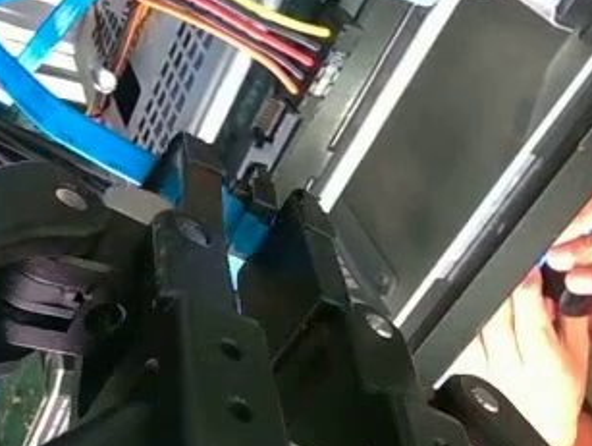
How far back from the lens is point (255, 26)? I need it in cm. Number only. 17.2
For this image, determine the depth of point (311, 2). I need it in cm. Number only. 17.9
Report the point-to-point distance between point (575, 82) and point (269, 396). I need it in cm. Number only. 14.9
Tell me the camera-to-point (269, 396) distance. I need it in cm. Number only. 8.5
